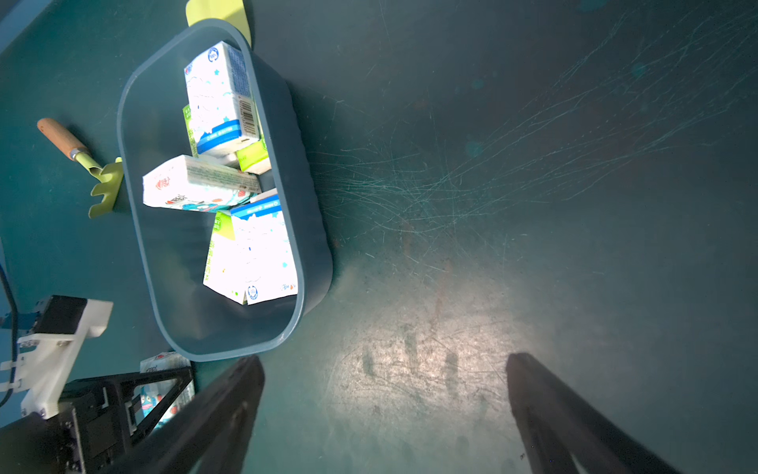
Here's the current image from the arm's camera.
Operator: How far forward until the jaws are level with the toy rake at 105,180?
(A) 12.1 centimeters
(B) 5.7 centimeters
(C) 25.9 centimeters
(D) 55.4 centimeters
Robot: C
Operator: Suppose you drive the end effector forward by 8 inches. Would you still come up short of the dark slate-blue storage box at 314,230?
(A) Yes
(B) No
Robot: B
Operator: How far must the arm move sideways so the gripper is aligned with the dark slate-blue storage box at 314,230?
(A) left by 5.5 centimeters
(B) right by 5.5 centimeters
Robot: A
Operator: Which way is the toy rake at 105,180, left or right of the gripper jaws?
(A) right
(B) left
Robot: B
